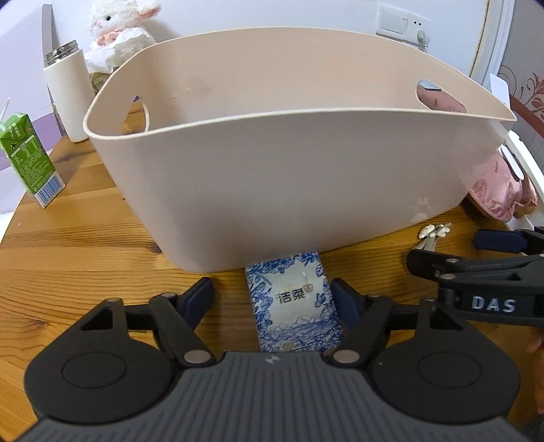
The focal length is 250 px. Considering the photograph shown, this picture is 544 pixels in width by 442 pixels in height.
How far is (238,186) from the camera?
9.7cm

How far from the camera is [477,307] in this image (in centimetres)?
8.0

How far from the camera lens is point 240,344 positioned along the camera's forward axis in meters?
0.137

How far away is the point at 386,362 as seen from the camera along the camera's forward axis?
53mm

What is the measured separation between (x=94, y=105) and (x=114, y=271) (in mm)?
127

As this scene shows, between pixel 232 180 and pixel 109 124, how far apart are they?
80 millimetres

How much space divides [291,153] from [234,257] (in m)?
0.079

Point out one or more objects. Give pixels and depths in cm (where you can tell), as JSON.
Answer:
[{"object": "blue-and-white tissue pack", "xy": [295, 302], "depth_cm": 13.3}, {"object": "plush rabbit", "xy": [119, 30], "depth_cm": 30.1}, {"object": "big beige plastic basket", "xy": [272, 177], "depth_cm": 9.7}, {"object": "green drink carton", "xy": [29, 159]}, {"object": "clip", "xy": [434, 233], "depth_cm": 17.7}, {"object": "white thermos", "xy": [66, 95]}]

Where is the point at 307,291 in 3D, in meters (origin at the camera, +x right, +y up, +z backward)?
(0.019, -0.040, -0.136)

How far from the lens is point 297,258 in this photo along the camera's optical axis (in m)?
0.152

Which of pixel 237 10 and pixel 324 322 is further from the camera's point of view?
pixel 237 10

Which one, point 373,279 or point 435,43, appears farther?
point 435,43

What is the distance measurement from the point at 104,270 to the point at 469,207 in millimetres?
352

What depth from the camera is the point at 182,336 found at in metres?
0.068

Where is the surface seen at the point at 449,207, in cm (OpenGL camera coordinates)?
(15.8, 1.1, -18.6)

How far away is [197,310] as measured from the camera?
0.117 m

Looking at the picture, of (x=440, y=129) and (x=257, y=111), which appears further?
(x=257, y=111)

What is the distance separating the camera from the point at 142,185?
87 mm
